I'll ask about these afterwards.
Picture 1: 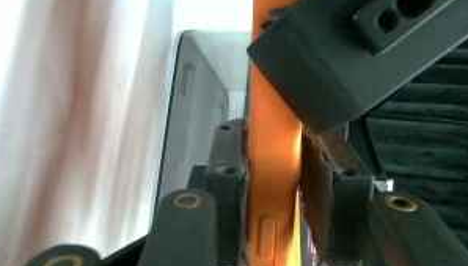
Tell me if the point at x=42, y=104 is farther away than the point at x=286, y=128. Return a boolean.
True
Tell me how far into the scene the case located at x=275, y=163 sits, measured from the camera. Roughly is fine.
8 centimeters.
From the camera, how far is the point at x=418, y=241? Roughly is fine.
6 centimeters.
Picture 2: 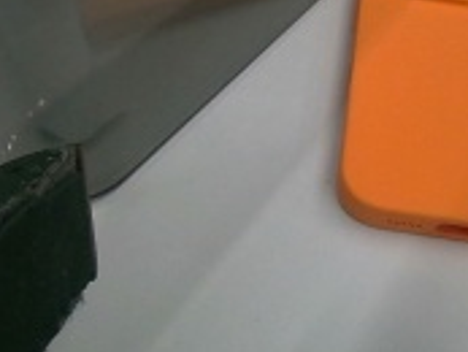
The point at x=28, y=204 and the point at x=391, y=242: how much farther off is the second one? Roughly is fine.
10 centimeters.
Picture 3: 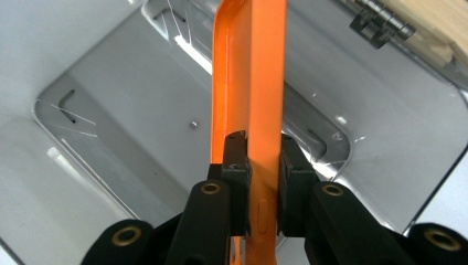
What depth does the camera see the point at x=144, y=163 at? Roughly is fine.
19 centimeters.
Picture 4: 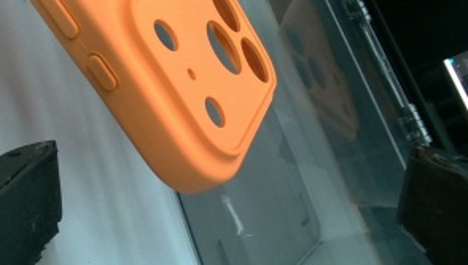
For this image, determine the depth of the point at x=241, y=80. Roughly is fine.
10 centimeters.
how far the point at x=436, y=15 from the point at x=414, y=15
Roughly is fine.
8 centimeters.
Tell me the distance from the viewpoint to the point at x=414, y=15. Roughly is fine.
151 centimeters.
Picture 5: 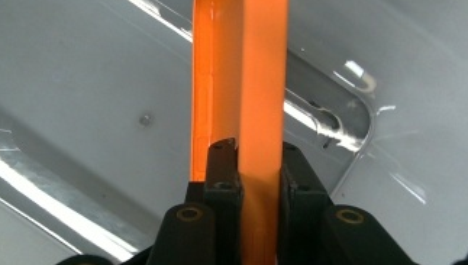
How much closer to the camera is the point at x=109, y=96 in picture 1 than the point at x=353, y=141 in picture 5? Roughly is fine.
5 centimeters.
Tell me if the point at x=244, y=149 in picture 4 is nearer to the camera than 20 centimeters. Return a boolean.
True
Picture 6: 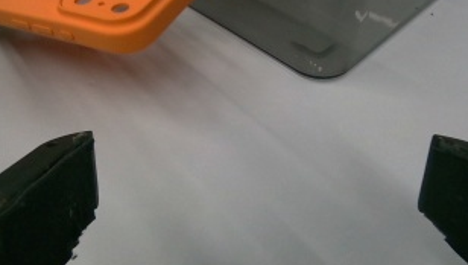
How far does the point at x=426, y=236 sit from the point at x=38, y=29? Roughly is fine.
19 centimeters.
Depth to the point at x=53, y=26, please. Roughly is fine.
14 centimeters.
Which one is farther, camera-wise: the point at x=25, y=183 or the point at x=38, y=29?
The point at x=38, y=29.
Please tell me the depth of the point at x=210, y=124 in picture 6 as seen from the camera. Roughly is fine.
17 centimeters.
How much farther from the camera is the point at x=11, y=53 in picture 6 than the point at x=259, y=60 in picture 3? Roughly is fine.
15 centimeters.
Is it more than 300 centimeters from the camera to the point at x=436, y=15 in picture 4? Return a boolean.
False
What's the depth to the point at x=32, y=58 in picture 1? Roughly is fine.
10 centimeters.
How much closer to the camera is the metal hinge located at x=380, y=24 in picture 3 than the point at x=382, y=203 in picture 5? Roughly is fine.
8 centimeters.
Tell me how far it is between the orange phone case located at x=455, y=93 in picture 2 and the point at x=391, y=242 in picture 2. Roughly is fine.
6 centimeters.
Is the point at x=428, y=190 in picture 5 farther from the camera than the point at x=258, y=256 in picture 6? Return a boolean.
True
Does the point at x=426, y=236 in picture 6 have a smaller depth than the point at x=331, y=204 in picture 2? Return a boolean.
True
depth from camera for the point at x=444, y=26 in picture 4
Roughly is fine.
139 centimeters.
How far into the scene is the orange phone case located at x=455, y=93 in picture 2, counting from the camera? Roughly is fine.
20 centimeters.
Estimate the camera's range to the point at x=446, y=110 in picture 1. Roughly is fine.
190 centimeters.
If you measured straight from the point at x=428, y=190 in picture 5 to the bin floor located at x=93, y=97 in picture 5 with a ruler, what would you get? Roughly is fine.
20 centimeters.
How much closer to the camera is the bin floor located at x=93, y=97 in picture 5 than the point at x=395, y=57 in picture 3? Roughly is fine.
4 centimeters.
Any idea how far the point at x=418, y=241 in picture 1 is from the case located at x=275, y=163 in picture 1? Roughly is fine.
3 centimeters.
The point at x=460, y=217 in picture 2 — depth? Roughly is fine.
17 centimeters.
